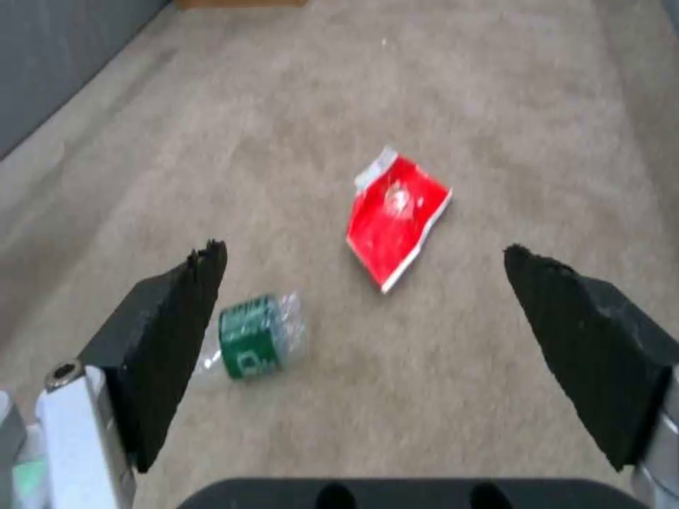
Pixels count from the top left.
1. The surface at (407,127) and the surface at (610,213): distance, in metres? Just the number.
0.301
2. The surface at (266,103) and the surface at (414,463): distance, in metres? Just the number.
0.567
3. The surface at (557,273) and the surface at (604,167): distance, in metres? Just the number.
0.502
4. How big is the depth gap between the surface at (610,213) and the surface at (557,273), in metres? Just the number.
0.341
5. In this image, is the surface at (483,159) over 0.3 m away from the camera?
yes
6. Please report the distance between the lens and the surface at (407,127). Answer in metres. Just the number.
0.588
